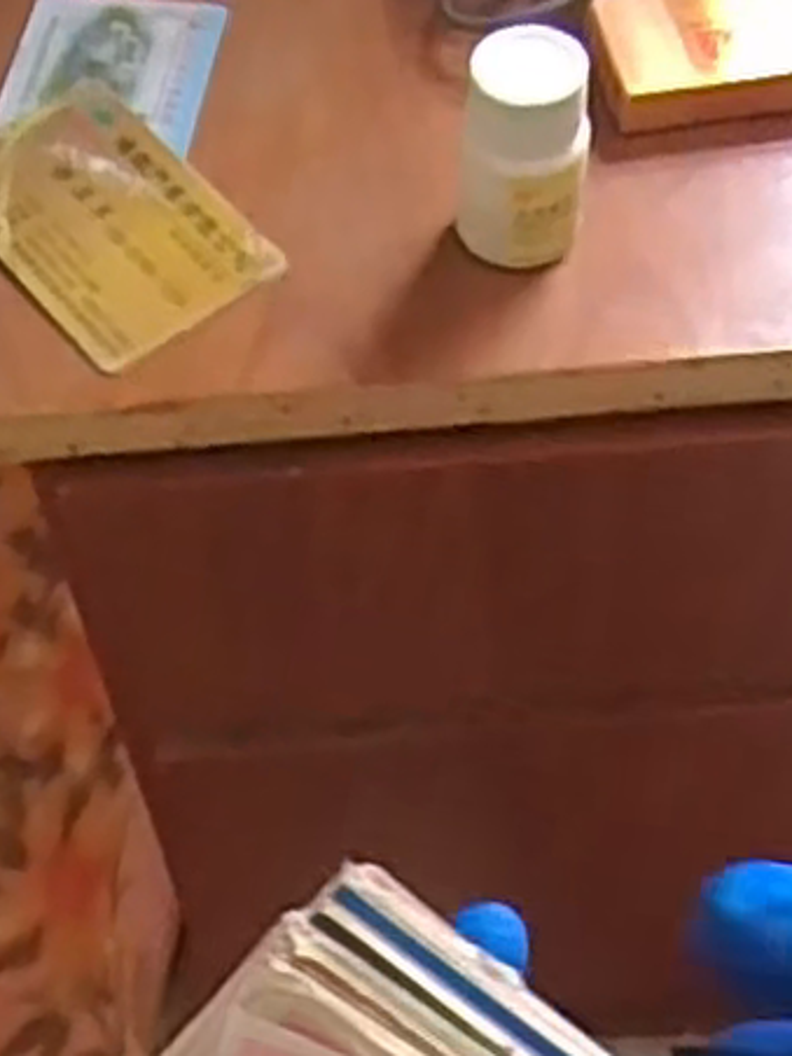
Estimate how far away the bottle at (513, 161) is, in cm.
37.0
